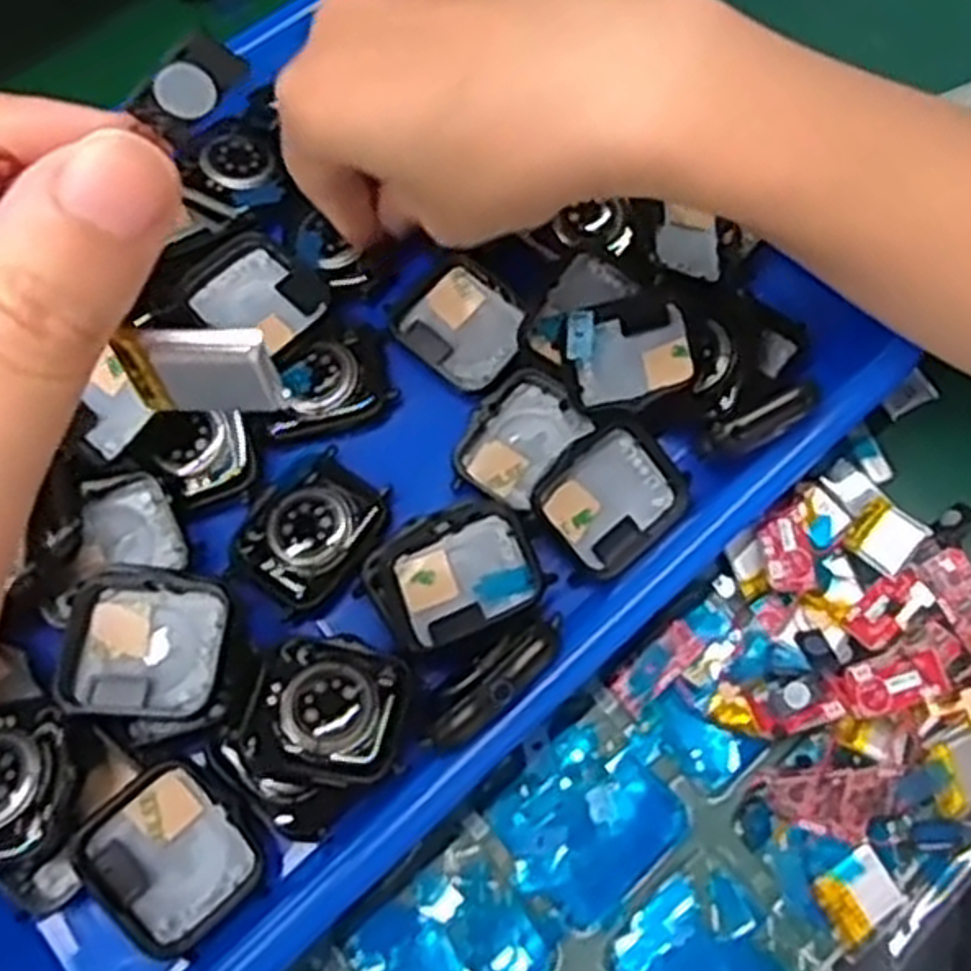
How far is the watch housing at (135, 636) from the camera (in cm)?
29.7
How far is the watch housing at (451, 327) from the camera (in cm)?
35.9
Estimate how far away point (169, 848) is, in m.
0.284
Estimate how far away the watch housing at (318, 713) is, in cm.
29.4
